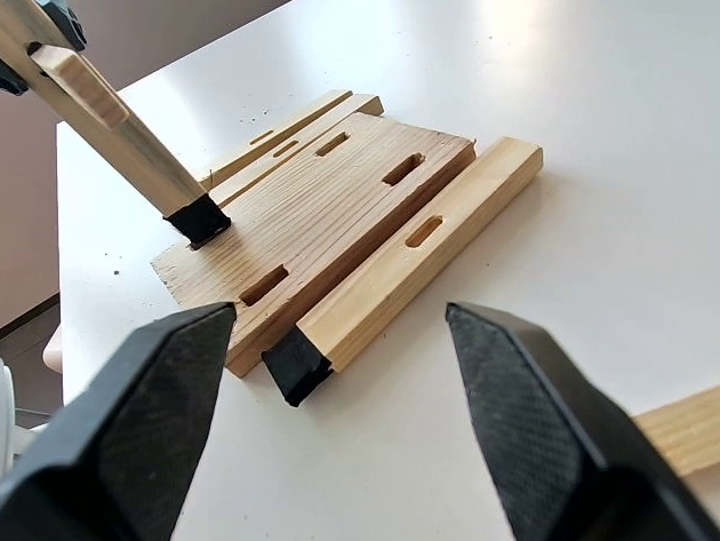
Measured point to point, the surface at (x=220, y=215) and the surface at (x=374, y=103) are 18.6 cm apart.
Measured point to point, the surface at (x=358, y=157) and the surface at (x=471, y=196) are 10.1 cm apart.
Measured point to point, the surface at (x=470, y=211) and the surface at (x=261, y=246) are 13.7 cm apart.
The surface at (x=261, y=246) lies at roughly 23.7 cm from the camera.
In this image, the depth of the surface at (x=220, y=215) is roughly 26.1 cm.
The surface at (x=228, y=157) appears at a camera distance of 34.0 cm.
